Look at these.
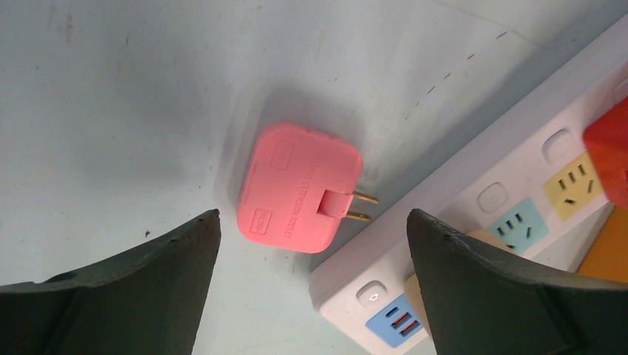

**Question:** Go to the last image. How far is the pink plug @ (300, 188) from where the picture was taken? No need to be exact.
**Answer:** 16 cm

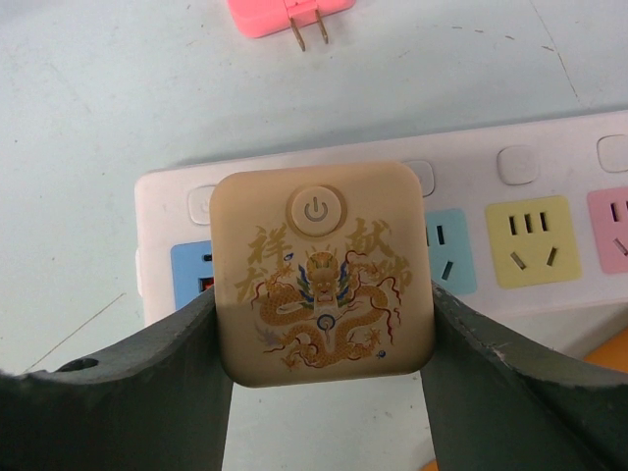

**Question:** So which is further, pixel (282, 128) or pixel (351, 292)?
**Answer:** pixel (282, 128)

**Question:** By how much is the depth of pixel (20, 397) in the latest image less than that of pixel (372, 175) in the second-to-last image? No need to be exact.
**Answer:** 14 cm

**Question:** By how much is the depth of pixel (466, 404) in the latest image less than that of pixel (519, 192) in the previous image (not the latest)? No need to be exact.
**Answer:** 8 cm

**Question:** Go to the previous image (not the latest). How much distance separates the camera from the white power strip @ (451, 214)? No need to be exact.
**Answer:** 17 cm

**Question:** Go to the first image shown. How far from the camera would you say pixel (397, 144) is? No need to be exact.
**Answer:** 18 cm

